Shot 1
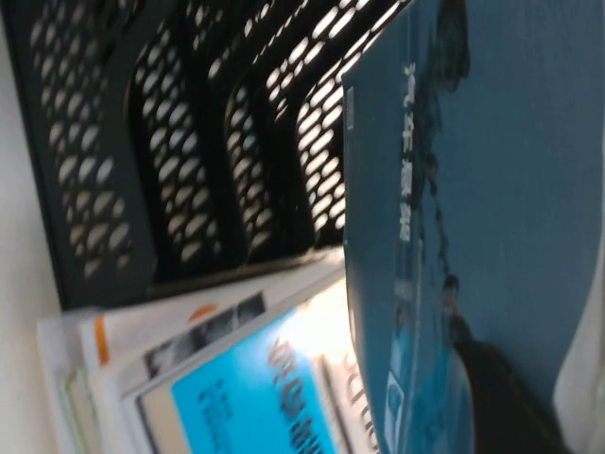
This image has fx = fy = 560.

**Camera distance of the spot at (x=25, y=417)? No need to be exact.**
354 mm

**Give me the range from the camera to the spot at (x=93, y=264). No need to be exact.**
367 mm

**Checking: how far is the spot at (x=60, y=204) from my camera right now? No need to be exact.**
383 mm

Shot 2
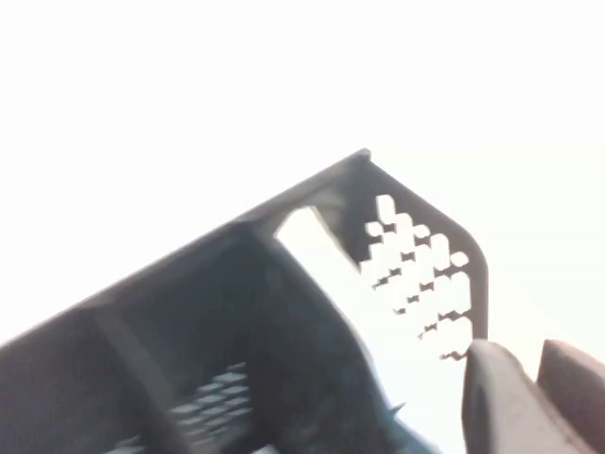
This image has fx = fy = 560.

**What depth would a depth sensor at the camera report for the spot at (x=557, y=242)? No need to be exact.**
660 mm

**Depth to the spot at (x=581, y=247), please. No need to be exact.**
656 mm

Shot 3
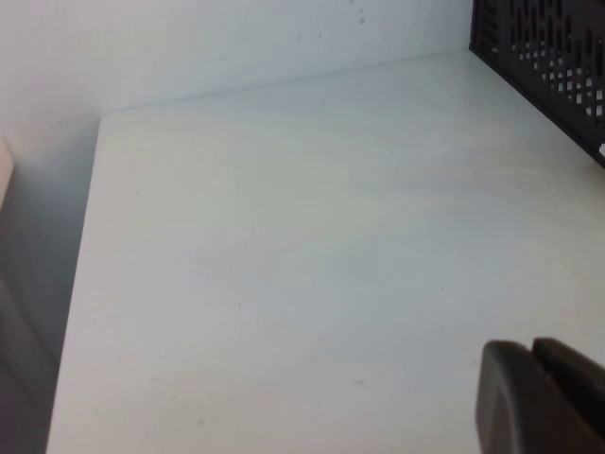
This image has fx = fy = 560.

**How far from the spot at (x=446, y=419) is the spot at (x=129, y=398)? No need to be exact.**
163 mm

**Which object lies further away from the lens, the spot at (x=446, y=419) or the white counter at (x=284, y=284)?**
the white counter at (x=284, y=284)

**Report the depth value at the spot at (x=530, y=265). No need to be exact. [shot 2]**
636 mm

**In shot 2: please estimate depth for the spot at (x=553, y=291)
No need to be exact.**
612 mm

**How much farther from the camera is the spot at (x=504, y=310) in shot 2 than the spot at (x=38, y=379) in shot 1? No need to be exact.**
232 mm

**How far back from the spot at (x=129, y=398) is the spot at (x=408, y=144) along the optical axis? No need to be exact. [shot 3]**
161 mm

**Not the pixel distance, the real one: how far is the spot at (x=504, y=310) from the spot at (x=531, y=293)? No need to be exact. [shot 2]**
40 mm

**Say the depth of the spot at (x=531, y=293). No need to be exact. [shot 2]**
610 mm

